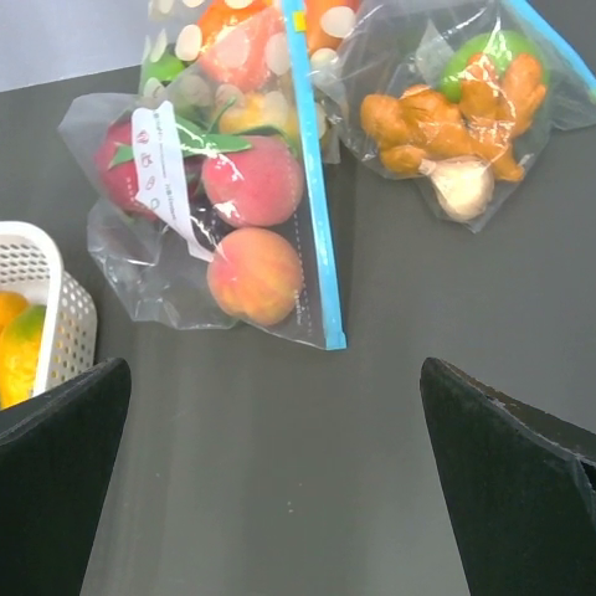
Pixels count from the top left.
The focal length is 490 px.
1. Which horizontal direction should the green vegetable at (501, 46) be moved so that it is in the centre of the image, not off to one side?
left
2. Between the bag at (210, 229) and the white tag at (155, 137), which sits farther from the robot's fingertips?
the white tag
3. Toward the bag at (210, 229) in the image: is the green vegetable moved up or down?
down
